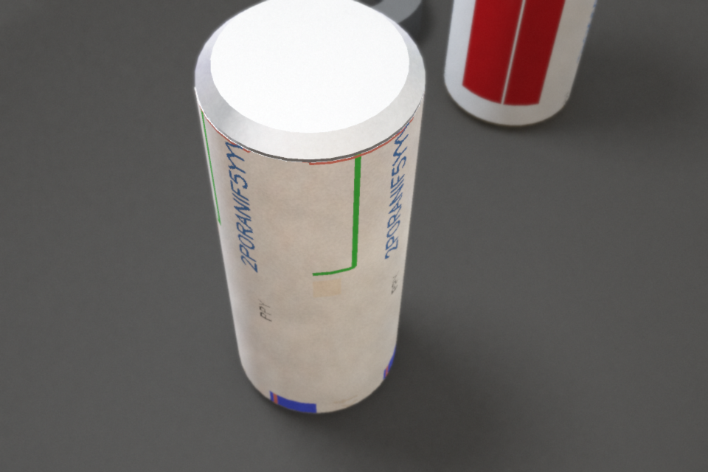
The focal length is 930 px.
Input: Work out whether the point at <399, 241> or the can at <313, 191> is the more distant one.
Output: the point at <399, 241>
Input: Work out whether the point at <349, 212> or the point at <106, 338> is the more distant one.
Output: the point at <106, 338>
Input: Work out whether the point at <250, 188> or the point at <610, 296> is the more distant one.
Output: the point at <610, 296>
